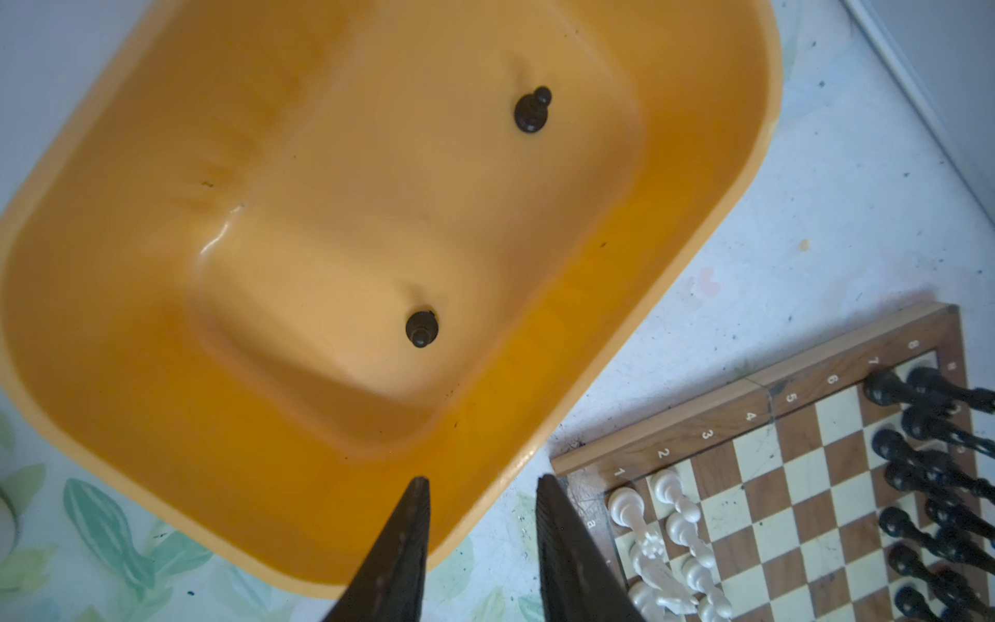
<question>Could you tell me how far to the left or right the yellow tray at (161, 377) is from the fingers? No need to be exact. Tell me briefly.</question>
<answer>Probably 13 cm to the left.</answer>
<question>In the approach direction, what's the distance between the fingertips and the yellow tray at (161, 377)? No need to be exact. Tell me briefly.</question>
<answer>Looks like 5 cm.</answer>
